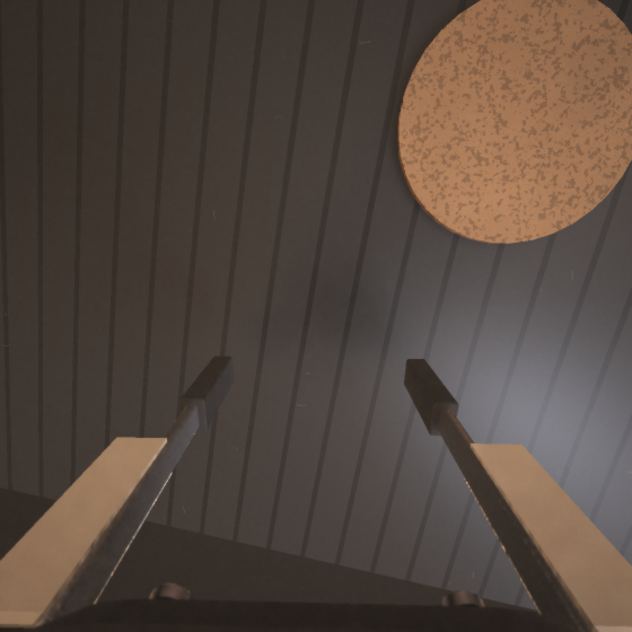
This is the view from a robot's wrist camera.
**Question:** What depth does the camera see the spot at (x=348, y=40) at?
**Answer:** Estimated at 5.4 in.

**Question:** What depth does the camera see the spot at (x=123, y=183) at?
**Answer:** Estimated at 6.2 in.

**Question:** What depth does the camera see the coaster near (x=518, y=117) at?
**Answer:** Estimated at 5.2 in.

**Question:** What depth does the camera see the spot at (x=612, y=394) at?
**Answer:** Estimated at 6.1 in.

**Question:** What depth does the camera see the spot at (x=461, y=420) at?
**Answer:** Estimated at 6.4 in.

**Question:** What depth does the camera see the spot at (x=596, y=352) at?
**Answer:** Estimated at 6.0 in.

